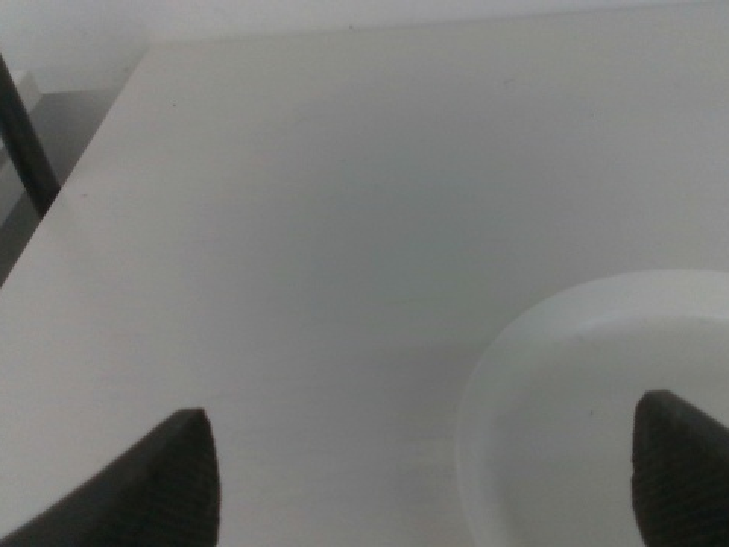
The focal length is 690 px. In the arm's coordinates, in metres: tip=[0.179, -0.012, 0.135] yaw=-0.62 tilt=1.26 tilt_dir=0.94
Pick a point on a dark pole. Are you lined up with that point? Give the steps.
Dark pole: at (32, 151)
Where the gripper would land, going straight down: below the picture
Error right in the picture ≈ -0.220 m
Error up in the picture ≈ 0.287 m
Picture right, in the arm's axes = (cos(yaw), sin(yaw)) = (cos(-0.62), sin(-0.62)) = (0.814, -0.581)
Picture up, in the arm's axes = (-sin(yaw), cos(yaw)) = (0.581, 0.814)
Move = error right * picture right + error up * picture up = -0.220 * (0.814, -0.581) + 0.287 * (0.581, 0.814) = (-0.012, 0.361) m
Goal = tip + move = (0.179, -0.012) + (-0.012, 0.361) = (0.167, 0.349) m
Distance to move = sqrt((-0.012)^2 + 0.361^2) = 0.361 m
Lined up (within 0.02 m)? 0.361 >= 0.02, so no
